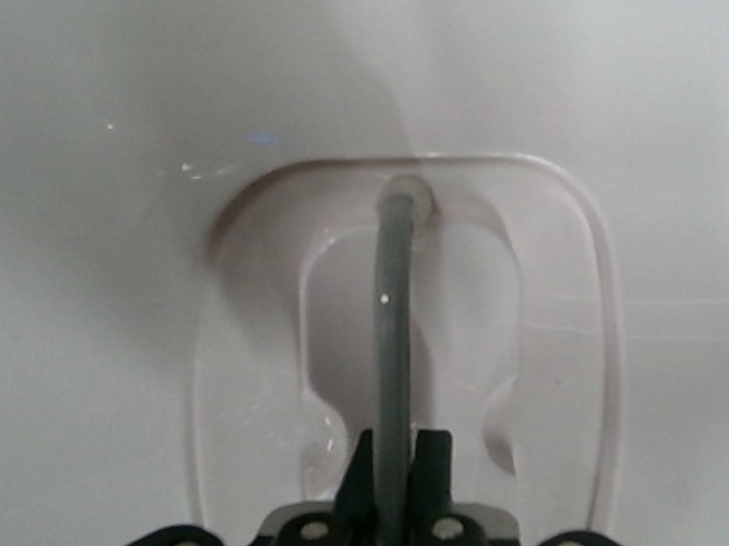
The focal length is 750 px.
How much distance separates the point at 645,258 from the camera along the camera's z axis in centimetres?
17.0

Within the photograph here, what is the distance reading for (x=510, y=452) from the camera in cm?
17.6

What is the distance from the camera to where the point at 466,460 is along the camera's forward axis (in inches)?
6.85

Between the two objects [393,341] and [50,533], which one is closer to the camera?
[393,341]

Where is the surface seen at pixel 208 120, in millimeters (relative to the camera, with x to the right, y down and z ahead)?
(-33, -33, 161)

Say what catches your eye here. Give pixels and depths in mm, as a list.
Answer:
- handle bar (395, 306): 152 mm
- lid (635, 37): 157 mm

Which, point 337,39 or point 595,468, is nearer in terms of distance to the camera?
point 337,39

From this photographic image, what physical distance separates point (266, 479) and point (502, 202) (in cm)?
8.3

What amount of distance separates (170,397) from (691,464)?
0.413 feet

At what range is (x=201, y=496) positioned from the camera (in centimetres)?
17.9

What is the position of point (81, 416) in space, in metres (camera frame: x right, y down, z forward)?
(-0.062, 0.031, 0.175)

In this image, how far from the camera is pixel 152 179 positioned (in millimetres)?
164

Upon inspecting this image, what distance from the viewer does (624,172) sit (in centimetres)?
16.5

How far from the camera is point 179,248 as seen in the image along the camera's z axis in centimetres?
16.7

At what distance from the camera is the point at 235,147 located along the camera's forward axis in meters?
0.162

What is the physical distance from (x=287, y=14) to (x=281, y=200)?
0.130 ft

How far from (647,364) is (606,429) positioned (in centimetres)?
1.9
